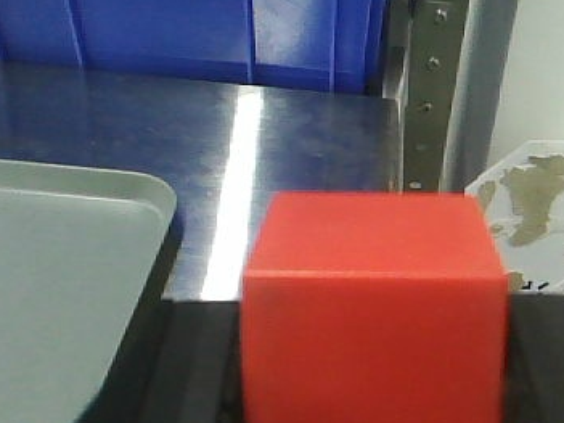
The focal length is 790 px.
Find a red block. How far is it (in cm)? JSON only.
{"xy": [375, 299], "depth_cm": 9.8}
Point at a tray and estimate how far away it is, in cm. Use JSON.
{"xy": [4, 274], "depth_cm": 42.1}
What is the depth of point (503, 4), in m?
0.832
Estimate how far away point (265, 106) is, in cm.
59.0
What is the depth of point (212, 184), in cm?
51.1
